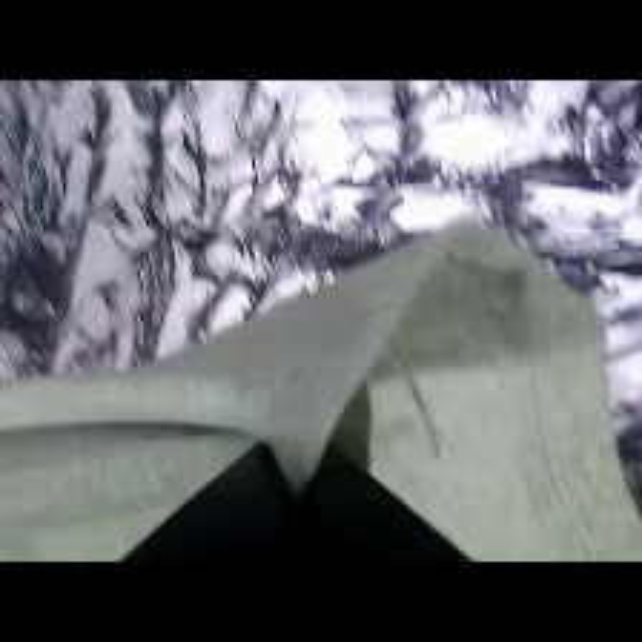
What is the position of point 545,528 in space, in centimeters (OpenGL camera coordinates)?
(10.6, -6.9, -26.2)

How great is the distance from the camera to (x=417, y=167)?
0.836 ft

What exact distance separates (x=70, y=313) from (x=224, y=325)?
8.6 centimetres

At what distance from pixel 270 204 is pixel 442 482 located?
13.6cm

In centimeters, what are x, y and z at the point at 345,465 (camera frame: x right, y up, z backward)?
(1.4, -2.3, -13.8)

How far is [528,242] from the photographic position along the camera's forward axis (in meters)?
0.246

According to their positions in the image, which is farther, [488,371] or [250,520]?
[488,371]

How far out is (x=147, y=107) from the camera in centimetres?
29.1

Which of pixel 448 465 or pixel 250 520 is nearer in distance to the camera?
pixel 250 520

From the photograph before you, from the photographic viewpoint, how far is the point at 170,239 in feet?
0.981

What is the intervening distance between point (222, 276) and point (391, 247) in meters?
0.077

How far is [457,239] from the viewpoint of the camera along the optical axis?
0.834 feet

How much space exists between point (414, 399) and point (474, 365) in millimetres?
28

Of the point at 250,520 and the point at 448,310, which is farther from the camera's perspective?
the point at 448,310

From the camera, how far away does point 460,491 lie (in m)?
0.269

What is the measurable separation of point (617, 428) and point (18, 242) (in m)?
0.284

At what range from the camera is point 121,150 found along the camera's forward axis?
0.300 meters

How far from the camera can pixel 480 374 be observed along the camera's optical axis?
264 mm

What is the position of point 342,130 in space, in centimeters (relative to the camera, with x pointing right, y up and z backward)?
(2.5, 9.0, -26.3)

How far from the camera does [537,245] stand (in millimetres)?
245

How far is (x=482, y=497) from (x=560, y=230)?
108 millimetres
